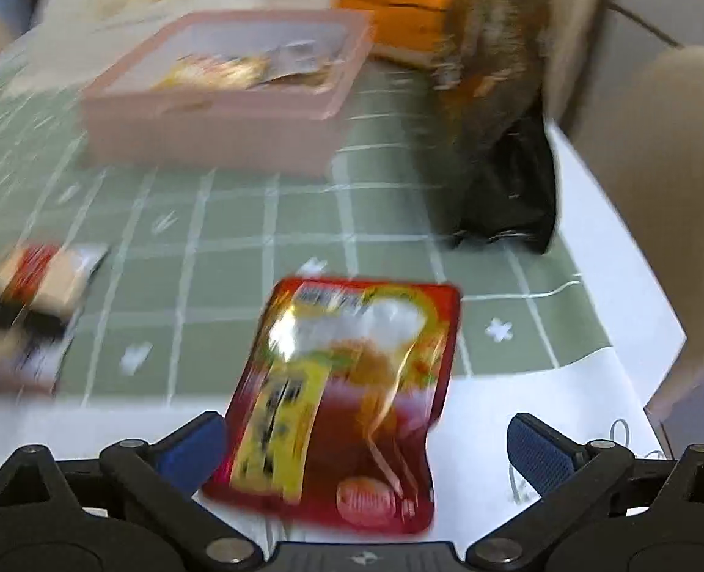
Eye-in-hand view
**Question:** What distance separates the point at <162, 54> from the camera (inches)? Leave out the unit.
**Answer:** 14.5

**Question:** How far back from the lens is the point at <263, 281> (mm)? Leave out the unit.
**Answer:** 247

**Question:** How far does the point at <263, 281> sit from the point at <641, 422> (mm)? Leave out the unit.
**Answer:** 212

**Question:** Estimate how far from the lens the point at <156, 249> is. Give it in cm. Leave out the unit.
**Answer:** 26.1

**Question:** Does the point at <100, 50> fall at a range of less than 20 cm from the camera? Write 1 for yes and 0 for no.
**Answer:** 0

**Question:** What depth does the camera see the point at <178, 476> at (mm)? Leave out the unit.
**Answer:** 95

